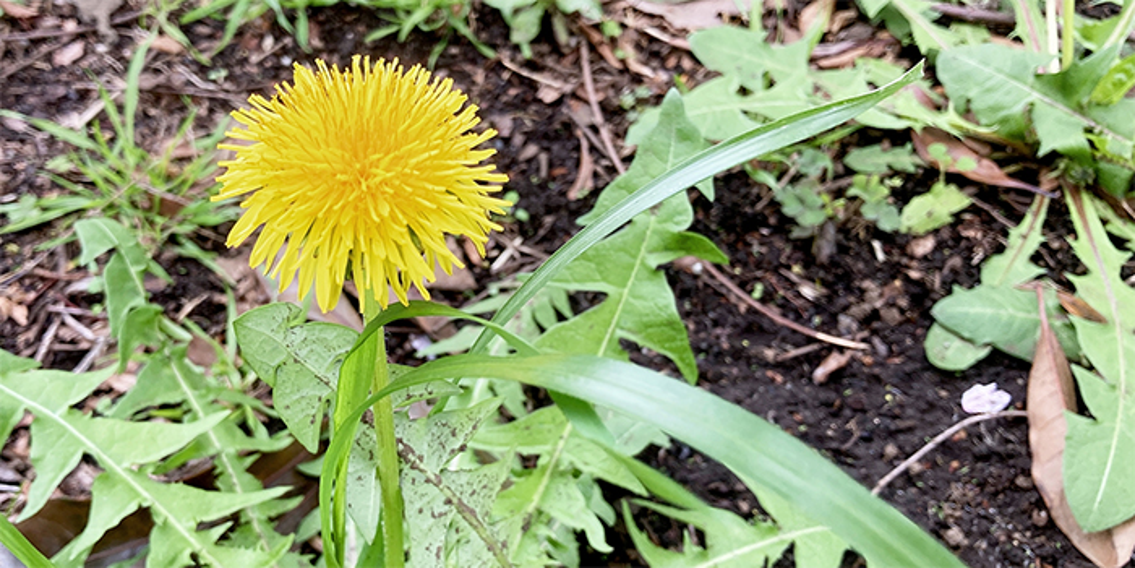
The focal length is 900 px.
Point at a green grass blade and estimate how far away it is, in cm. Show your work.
Pixel: (693, 176)
Edge pixels: (472, 351), (920, 62)
Size in the image = sqrt((920 - 472)^2 + (351 - 62)^2) = 533 px
Actual size ≈ 7.3 cm
Distance from the camera = focal length * actual size / size in the image = 900 * 7.3 / 533 = 12.3 cm
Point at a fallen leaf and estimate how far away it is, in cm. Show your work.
Pixel: (965, 161)
Edge pixels: (912, 135), (1048, 193)
Size in the image = sqrt((1048 - 912)^2 + (193 - 135)^2) = 148 px
Actual size ≈ 3.8 cm
Distance from the camera = focal length * actual size / size in the image = 900 * 3.8 / 148 = 23.1 cm
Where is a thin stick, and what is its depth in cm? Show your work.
Pixel: (777, 315)
Edge pixels: (702, 268), (869, 348)
Size in the image = sqrt((869 - 702)^2 + (348 - 268)^2) = 185 px
Actual size ≈ 4.5 cm
Distance from the camera = focal length * actual size / size in the image = 900 * 4.5 / 185 = 21.9 cm
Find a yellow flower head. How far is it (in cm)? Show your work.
Pixel: (360, 179)
Edge pixels: (221, 189), (503, 176)
Size in the image = sqrt((503 - 221)^2 + (189 - 176)^2) = 282 px
Actual size ≈ 3.9 cm
Distance from the camera = focal length * actual size / size in the image = 900 * 3.9 / 282 = 12.4 cm
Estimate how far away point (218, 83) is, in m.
0.256
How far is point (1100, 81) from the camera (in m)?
0.218
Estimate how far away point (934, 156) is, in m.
0.228
